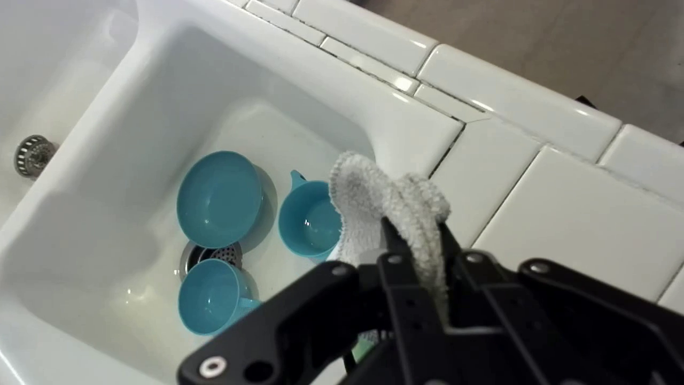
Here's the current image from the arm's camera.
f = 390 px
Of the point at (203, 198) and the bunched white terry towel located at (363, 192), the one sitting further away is the point at (203, 198).
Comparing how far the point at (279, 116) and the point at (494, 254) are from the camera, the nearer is the point at (494, 254).
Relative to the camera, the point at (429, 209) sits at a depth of 158 mm.
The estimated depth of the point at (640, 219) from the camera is 262 mm.
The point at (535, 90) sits 306 mm from the camera.
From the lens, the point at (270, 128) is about 608 mm away.
